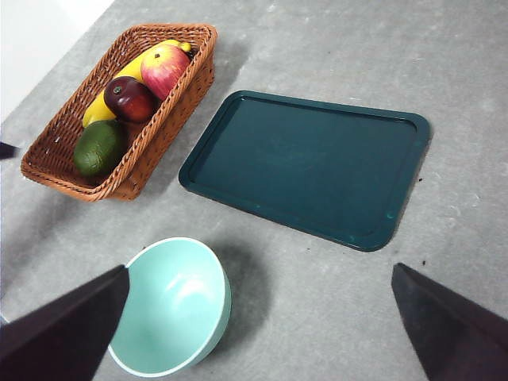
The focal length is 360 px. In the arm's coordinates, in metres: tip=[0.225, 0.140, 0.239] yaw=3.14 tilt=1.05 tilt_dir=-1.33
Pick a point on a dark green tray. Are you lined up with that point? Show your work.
Dark green tray: at (309, 163)
Going straight down, the gripper lands at: (361, 376)
Offset right in the image ≈ -0.020 m
Offset up in the image ≈ 0.212 m
Image right, in the arm's axes = (cos(yaw), sin(yaw)) = (cos(3.14), sin(3.14)) = (-1.000, 0.002)
Image up, in the arm's axes = (-sin(yaw), cos(yaw)) = (-0.002, -1.000)
Move = offset right × image right + offset up × image up = -0.020 × (-1.000, 0.002) + 0.212 × (-0.002, -1.000) = (0.020, -0.212) m
Goal = tip + move = (0.225, 0.140) + (0.020, -0.212) = (0.245, -0.072) m
Length of the move = √(0.020² + (-0.212)²) = 0.213 m
Lined up (within 0.02 m)? 0.213 ≥ 0.02, so no
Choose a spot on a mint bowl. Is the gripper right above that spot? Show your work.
Mint bowl: at (171, 305)
Going straight down, the gripper lands at: (361, 376)
Offset right in the image ≈ -0.178 m
Offset up in the image ≈ 0.072 m
Image right, in the arm's axes = (cos(yaw), sin(yaw)) = (cos(3.14), sin(3.14)) = (-1.000, 0.002)
Image up, in the arm's axes = (-sin(yaw), cos(yaw)) = (-0.002, -1.000)
Move = offset right × image right + offset up × image up = -0.178 × (-1.000, 0.002) + 0.072 × (-0.002, -1.000) = (0.178, -0.072) m
Goal = tip + move = (0.225, 0.140) + (0.178, -0.072) = (0.403, 0.068) m
Length of the move = √(0.178² + (-0.072)²) = 0.192 m
Lined up (within 0.02 m)? 0.192 ≥ 0.02, so no
